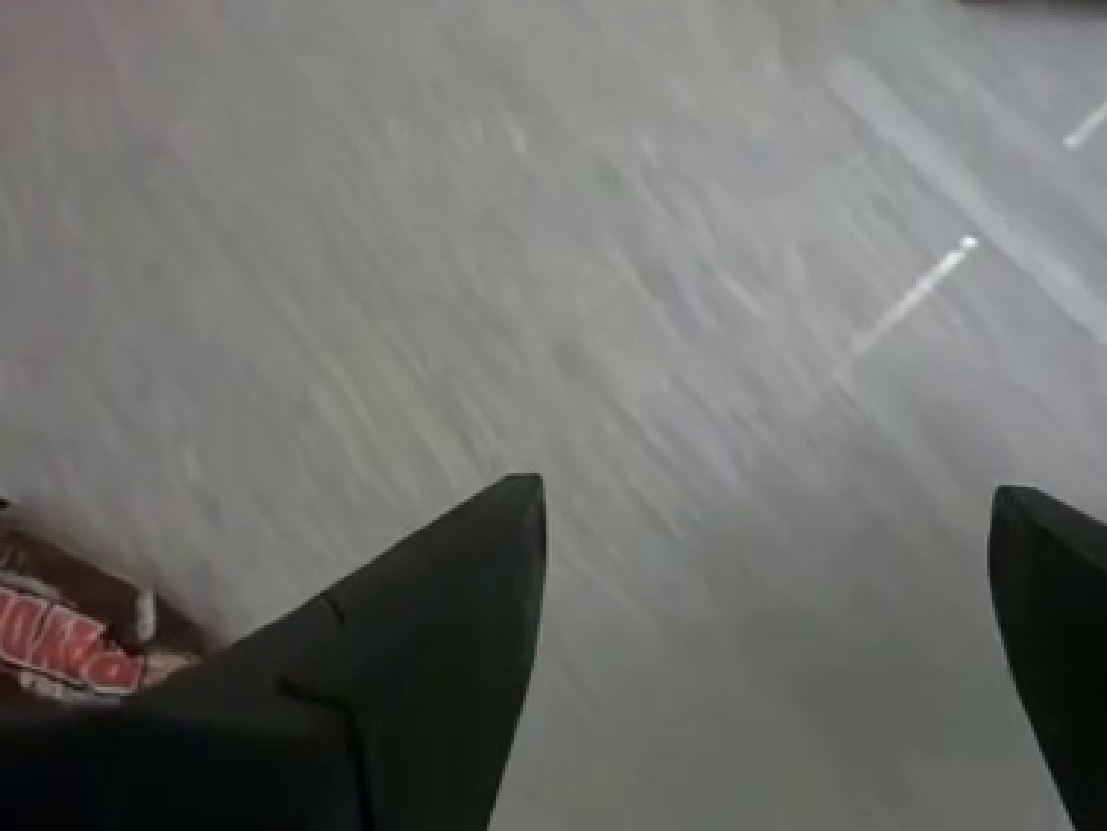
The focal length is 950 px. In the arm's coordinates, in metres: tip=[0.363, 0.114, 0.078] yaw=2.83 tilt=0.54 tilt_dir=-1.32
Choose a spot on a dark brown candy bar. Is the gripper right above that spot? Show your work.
Dark brown candy bar: at (48, 638)
Spot straight below the gripper: (865, 484)
Error right in the picture ≈ -0.159 m
Error up in the picture ≈ -0.033 m
Picture right, in the arm's axes = (cos(yaw), sin(yaw)) = (cos(2.83), sin(2.83)) = (-0.952, 0.307)
Picture up, in the arm's axes = (-sin(yaw), cos(yaw)) = (-0.307, -0.952)
Move = error right · picture right + error up · picture up = -0.159 · (-0.952, 0.307) + (-0.033) · (-0.307, -0.952) = (0.161, -0.017) m
Target = tip + move = (0.363, 0.114) + (0.161, -0.017) = (0.524, 0.097) m
Distance to move = √(0.161² + (-0.017)²) = 0.162 m
Lined up (within 0.02 m)? 0.162 ≥ 0.02, so no
